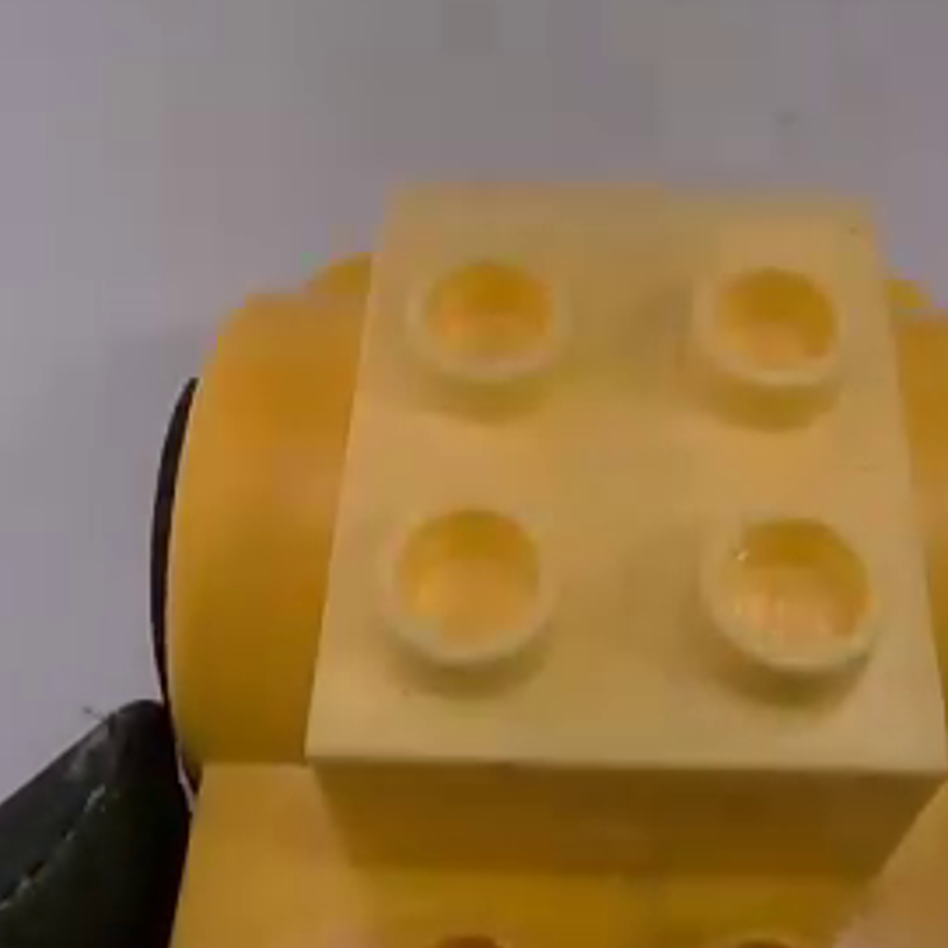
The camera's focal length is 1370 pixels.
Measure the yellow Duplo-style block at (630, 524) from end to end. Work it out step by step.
Actual size ≈ 3.7 cm
Edges: (624, 865), (636, 193)
Size in pixels = sqrt((636 - 624)^2 + (865 - 193)^2) = 672 px
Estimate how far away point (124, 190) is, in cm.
14.0
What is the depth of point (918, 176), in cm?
14.3
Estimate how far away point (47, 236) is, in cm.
13.6
